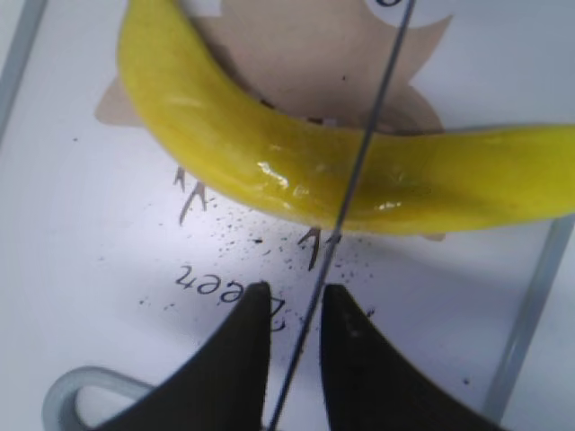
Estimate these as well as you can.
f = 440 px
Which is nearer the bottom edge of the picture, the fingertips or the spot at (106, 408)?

the spot at (106, 408)

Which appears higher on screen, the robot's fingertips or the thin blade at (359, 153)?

the thin blade at (359, 153)

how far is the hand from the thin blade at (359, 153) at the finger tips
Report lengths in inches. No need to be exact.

2 in

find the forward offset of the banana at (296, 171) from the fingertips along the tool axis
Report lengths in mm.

29 mm

